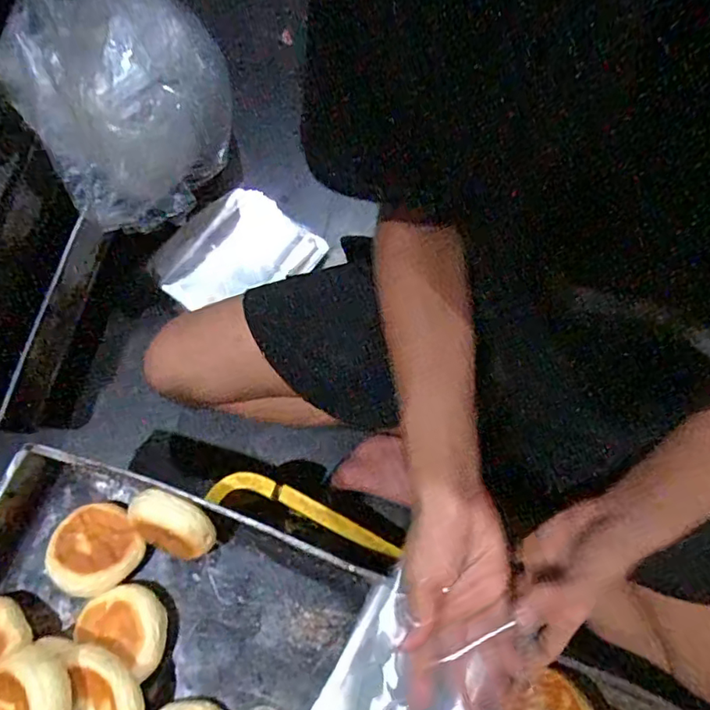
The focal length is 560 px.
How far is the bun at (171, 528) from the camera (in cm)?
59.2
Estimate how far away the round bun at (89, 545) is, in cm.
59.7
